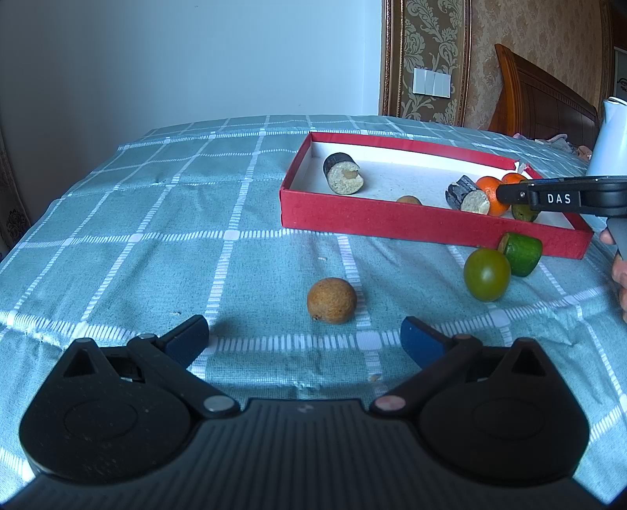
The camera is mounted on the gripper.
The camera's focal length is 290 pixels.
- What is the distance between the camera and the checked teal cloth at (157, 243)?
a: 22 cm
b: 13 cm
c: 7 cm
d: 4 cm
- a
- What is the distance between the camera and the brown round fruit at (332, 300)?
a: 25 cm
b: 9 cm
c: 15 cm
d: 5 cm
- c
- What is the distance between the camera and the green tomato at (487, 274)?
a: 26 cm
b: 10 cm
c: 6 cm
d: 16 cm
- d
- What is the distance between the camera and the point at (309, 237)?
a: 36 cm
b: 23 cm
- b
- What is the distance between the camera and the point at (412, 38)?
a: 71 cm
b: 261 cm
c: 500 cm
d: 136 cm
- a
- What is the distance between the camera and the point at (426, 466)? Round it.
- 4 cm
